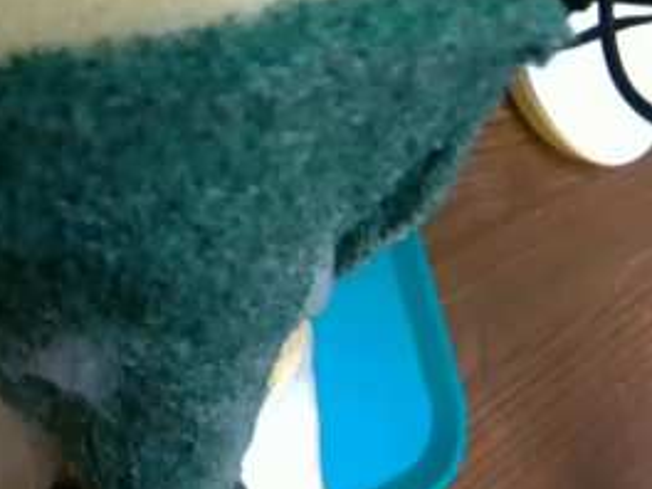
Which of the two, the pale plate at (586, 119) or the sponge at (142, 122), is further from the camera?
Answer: The pale plate
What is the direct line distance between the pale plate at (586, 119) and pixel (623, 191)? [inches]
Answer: 2.8 inches
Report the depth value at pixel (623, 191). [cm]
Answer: 68.8 centimeters
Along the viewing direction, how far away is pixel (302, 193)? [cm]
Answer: 5.8 centimeters
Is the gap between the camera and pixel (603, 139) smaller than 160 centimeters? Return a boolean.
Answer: True
